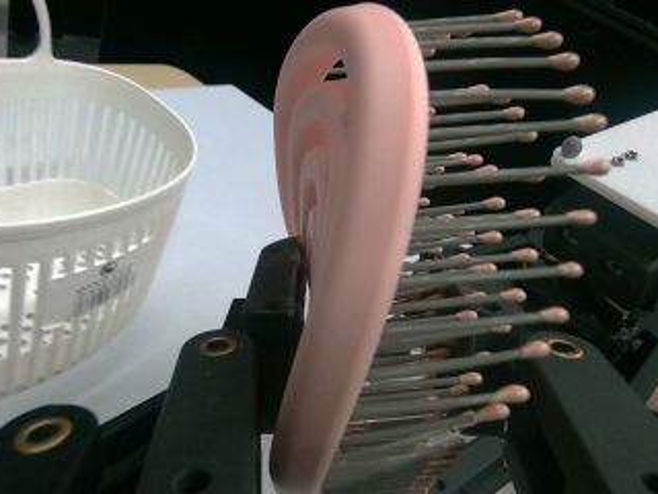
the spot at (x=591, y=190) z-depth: 174mm
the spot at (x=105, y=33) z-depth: 1488mm
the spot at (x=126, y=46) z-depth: 1495mm
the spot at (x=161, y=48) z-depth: 1479mm
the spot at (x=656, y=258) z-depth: 161mm
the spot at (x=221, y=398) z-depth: 60mm
